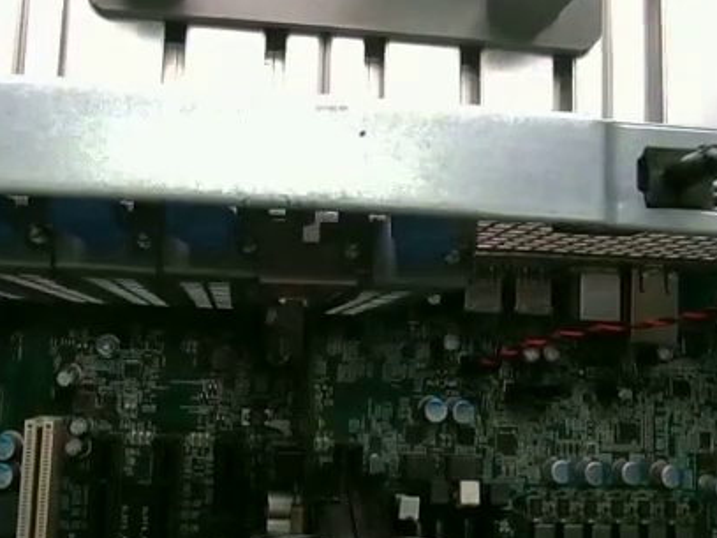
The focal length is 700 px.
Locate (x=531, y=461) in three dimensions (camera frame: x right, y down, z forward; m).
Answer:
(0.062, 0.069, 0.252)

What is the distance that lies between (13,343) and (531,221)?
0.19 meters

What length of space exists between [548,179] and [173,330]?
0.17 m

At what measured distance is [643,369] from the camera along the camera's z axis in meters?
0.26

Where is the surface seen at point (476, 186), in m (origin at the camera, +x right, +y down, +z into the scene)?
(0.017, -0.012, 0.102)

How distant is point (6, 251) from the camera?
129mm

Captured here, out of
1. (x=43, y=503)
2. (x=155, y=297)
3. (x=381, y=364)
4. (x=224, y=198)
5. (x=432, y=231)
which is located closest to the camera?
(x=224, y=198)

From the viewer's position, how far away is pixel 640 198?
0.351 feet

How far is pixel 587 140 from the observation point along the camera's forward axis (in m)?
0.11

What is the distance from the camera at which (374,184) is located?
9.9 centimetres

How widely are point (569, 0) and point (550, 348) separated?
0.14m

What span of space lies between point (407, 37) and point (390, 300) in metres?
0.14

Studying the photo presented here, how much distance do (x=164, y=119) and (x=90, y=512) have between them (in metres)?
0.18

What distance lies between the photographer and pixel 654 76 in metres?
0.30

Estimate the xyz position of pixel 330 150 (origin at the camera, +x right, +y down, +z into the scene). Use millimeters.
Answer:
(-4, -17, 99)

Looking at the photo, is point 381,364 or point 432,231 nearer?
point 432,231

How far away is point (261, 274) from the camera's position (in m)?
0.14

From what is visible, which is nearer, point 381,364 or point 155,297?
point 155,297

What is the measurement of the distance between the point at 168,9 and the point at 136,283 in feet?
0.52

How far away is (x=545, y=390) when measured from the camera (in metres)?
0.25

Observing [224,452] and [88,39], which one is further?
[88,39]

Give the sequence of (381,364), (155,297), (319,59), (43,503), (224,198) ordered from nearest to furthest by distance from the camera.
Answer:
(224,198), (155,297), (43,503), (381,364), (319,59)

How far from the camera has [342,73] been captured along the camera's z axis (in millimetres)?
282
